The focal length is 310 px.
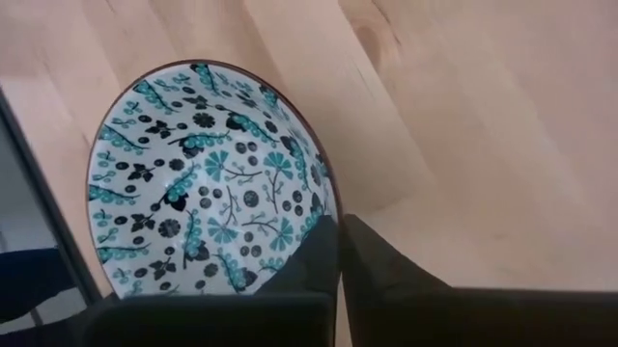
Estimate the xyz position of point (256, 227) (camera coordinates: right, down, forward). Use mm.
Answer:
(-26, 27, 165)

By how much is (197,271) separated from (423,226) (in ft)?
0.379

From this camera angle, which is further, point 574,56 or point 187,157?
point 187,157

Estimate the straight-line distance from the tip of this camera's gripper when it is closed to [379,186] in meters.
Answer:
0.049

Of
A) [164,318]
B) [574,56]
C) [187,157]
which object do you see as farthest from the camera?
[187,157]

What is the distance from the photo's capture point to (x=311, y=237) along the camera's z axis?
0.085 m

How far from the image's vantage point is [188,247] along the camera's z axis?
167 mm

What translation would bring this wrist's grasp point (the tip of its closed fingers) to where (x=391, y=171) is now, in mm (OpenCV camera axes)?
(29, -21, 38)

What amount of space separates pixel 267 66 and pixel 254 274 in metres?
0.108

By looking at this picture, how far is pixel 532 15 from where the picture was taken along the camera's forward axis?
12.1 cm

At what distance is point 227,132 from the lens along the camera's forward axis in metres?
0.156

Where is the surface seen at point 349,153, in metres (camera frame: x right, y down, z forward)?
(0.020, -0.011, 0.153)

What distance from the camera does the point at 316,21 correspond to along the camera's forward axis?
0.151 metres

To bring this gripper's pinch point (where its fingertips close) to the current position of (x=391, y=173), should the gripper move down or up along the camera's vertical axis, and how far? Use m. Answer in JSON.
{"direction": "up", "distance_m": 0.020}

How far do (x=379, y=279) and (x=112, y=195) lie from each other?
0.134m

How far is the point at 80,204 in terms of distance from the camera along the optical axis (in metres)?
0.233

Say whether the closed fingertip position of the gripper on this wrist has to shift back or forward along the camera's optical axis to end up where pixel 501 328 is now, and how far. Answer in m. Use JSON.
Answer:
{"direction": "back", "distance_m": 0.073}

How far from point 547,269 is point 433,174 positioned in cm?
6.0

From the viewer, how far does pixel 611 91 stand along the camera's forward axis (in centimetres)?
11.6

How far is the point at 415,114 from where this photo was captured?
140 mm

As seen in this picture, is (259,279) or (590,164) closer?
(590,164)

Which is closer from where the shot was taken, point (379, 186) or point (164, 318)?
point (164, 318)

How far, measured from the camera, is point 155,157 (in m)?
0.155

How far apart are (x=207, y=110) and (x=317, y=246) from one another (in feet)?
0.309

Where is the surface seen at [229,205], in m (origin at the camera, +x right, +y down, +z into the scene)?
(-0.041, 0.016, 0.168)

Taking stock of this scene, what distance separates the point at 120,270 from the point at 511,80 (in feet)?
0.622

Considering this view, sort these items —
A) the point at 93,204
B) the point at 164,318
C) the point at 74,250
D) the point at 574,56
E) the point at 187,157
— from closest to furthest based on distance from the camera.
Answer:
the point at 164,318
the point at 574,56
the point at 93,204
the point at 187,157
the point at 74,250
